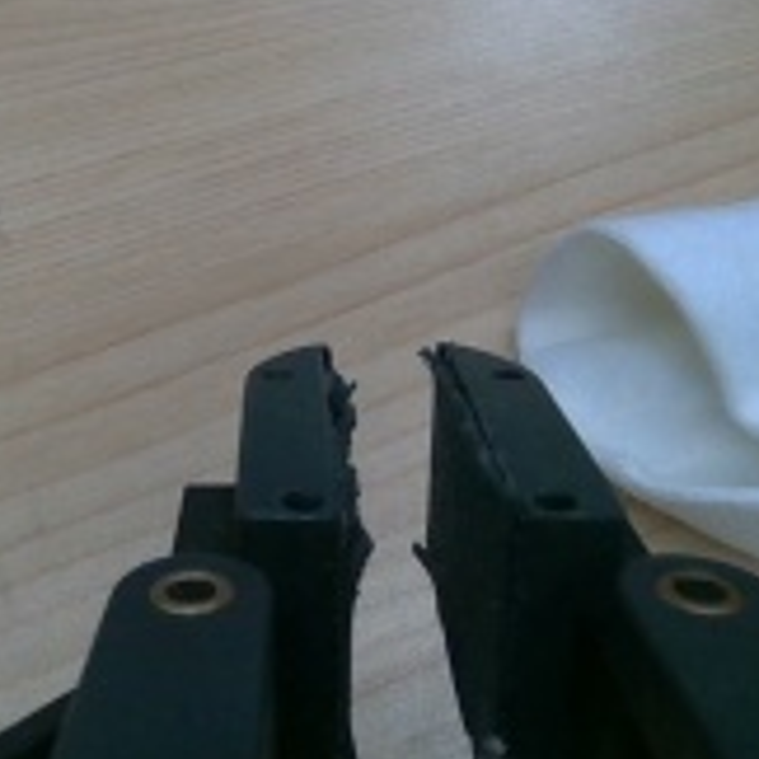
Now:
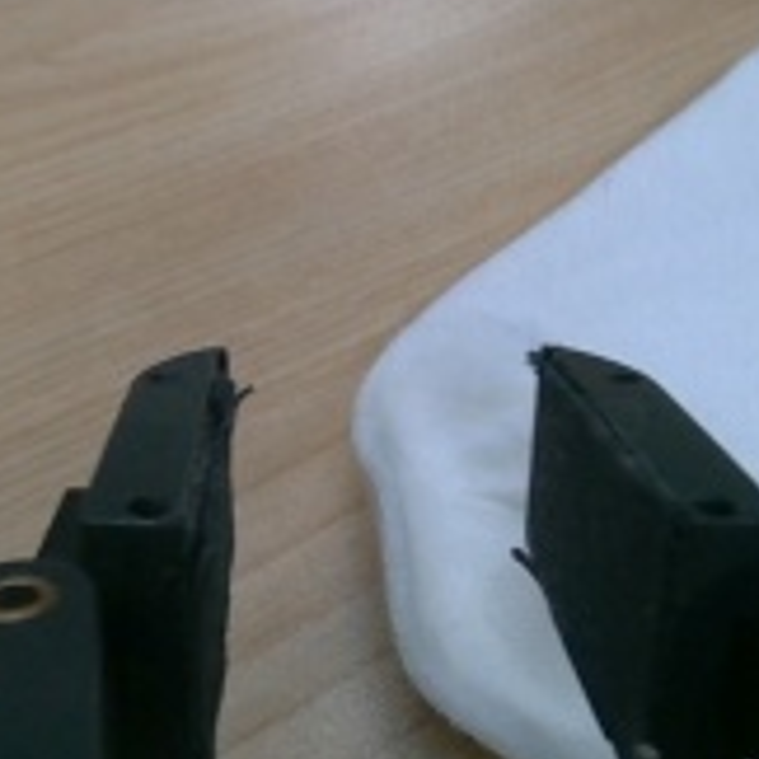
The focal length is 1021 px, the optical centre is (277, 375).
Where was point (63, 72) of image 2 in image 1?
out of view
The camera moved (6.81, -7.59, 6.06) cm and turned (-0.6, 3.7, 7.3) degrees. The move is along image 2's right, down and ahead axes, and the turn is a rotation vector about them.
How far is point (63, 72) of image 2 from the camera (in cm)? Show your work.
In image 1: out of view, so can't triangulate
Depth by eye: about 19.4 cm
